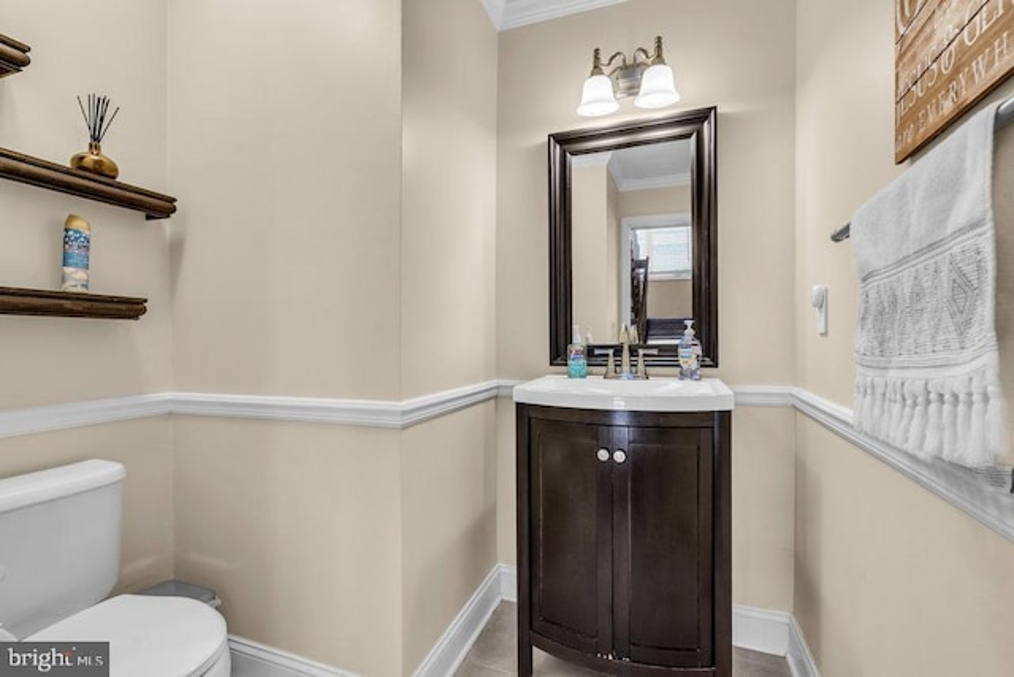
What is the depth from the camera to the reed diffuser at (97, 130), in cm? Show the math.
Opposite edges: (102, 94), (93, 174)
Physical span across the line of sight: about 25.1 cm
Apparent span = sqrt((102 - 93)^2 + (174 - 94)^2) = 81 px
Focal length: about 450 px
Depth = focal length * physical span / apparent span = 450 * 25.1 / 81 = 139.4 cm
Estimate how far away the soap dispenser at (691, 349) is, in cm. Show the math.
Opposite edges: (689, 319), (689, 379)
Physical span across the line of sight: about 22.7 cm
Apparent span = 379 - 319 = 60 px
Depth = focal length * physical span / apparent span = 450 * 22.7 / 60 = 170.2 cm
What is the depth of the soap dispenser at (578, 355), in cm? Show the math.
Opposite edges: (577, 325), (577, 378)
Physical span across the line of sight: about 21.6 cm
Apparent span = 378 - 325 = 53 px
Depth = focal length * physical span / apparent span = 450 * 21.6 / 53 = 183.4 cm
